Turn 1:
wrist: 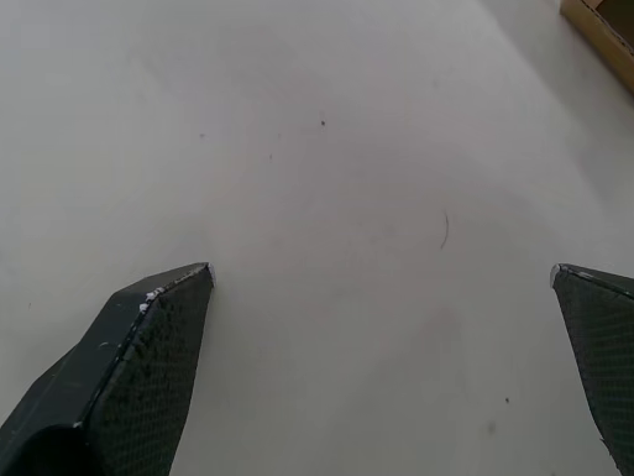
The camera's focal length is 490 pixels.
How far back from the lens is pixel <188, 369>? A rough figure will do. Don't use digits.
nine centimetres
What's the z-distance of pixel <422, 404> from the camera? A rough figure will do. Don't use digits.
eleven centimetres
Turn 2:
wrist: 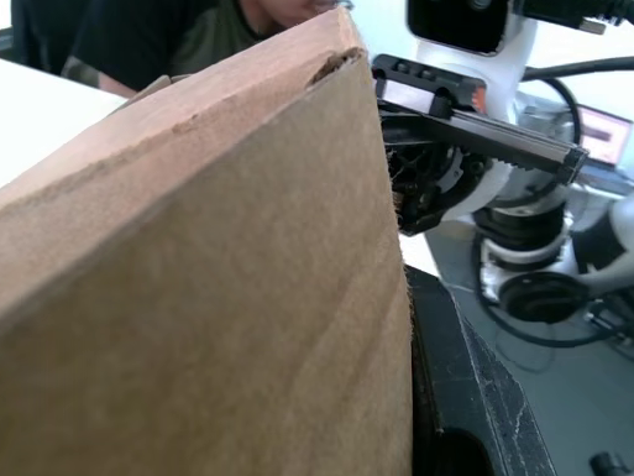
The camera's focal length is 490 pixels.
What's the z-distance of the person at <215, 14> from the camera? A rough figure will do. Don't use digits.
eighty-eight centimetres
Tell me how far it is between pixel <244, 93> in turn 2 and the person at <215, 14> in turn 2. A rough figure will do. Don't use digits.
ninety-two centimetres
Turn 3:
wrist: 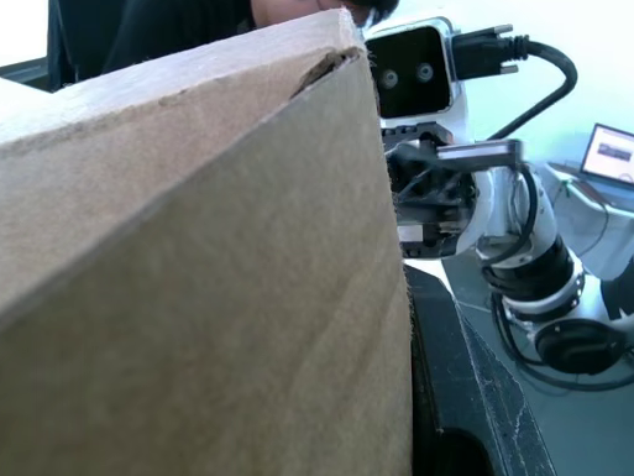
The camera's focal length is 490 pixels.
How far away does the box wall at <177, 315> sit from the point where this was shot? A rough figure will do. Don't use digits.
five centimetres
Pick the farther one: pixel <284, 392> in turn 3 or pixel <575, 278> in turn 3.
pixel <575, 278> in turn 3
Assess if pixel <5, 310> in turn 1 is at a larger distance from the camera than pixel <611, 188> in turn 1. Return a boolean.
false
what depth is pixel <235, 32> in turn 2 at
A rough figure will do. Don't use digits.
ninety centimetres
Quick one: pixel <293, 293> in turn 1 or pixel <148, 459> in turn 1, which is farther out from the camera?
pixel <293, 293> in turn 1
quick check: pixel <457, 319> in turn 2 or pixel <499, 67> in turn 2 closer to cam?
pixel <457, 319> in turn 2
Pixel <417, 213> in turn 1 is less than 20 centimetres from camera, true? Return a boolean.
true
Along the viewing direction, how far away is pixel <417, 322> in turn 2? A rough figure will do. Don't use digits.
seven centimetres
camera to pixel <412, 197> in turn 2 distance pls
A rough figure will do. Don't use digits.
nineteen centimetres
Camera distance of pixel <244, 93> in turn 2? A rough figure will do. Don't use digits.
six centimetres
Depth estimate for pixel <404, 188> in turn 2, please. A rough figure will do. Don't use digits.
nineteen centimetres
